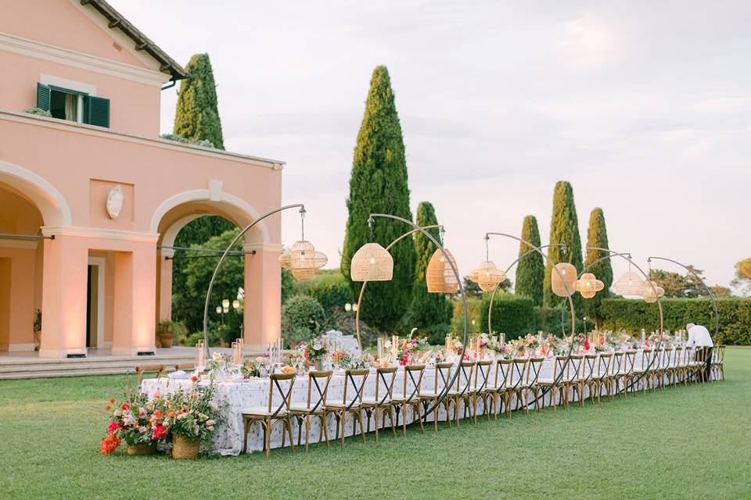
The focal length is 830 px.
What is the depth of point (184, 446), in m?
7.824
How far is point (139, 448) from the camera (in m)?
7.957
